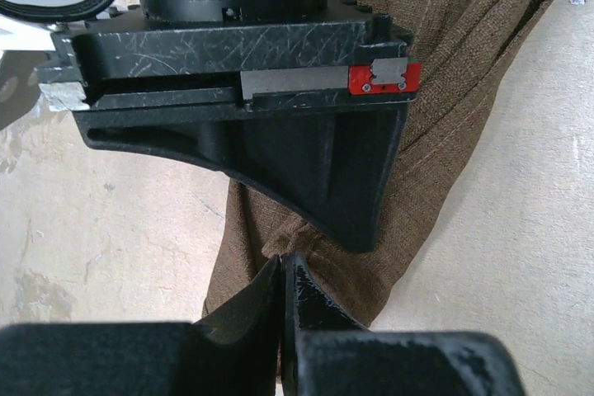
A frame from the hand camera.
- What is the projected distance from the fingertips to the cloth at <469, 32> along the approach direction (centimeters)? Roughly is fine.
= 8
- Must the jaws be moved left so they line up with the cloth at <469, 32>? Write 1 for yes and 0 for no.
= 0
